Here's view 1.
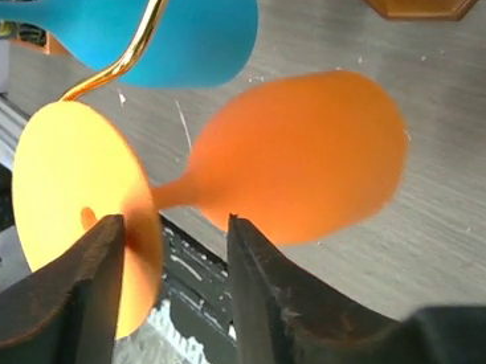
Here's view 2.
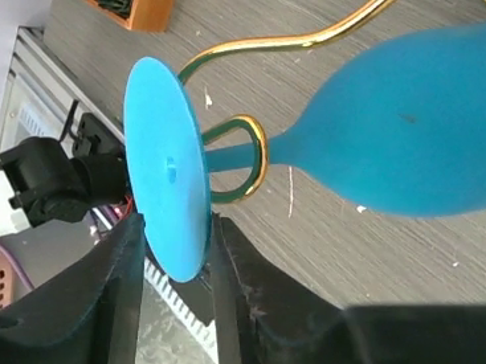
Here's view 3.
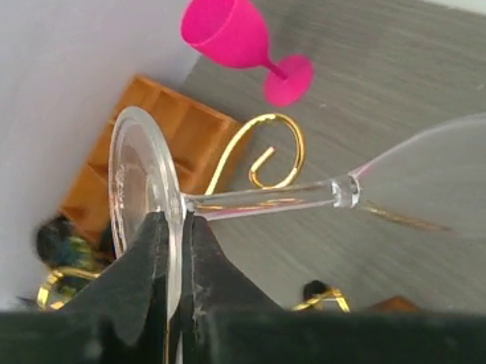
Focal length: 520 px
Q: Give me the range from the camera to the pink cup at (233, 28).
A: The pink cup at (233, 28) sits 55.3 centimeters from the camera.
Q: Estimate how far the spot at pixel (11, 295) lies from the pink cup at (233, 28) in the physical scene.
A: Straight-line distance, the pink cup at (233, 28) to the spot at pixel (11, 295): 65.5 centimeters.
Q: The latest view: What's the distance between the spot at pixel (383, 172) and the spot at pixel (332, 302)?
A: The estimated distance from the spot at pixel (332, 302) to the spot at pixel (383, 172) is 34.9 centimeters.
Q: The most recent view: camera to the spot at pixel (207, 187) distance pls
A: The distance from the camera to the spot at pixel (207, 187) comes out to 68.2 centimeters.
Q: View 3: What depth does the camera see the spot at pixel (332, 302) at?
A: The spot at pixel (332, 302) is at a depth of 53.4 centimeters.
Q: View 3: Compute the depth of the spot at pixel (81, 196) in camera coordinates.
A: The camera sees the spot at pixel (81, 196) at a depth of 83.8 centimeters.
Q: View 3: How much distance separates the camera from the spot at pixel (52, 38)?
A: The scene depth at the spot at pixel (52, 38) is 73.5 centimeters.
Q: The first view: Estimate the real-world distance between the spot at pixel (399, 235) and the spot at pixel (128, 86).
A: The actual distance between the spot at pixel (399, 235) and the spot at pixel (128, 86) is close to 33.4 centimeters.
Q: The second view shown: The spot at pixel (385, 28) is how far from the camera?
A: From the lens, the spot at pixel (385, 28) is about 40.3 centimeters away.
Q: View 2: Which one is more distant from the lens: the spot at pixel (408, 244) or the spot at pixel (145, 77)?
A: Between the spot at pixel (408, 244) and the spot at pixel (145, 77), the one lying at greater depth is the spot at pixel (408, 244).
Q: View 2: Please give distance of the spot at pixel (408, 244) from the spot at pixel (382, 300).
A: Going straight from the spot at pixel (408, 244) to the spot at pixel (382, 300) covers 5.5 centimeters.
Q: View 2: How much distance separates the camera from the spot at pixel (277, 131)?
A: The spot at pixel (277, 131) has a depth from the camera of 47.9 centimeters.
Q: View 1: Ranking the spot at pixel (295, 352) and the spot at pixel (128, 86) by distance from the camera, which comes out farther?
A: When the spot at pixel (295, 352) and the spot at pixel (128, 86) are compared by camera distance, the farther is the spot at pixel (128, 86).
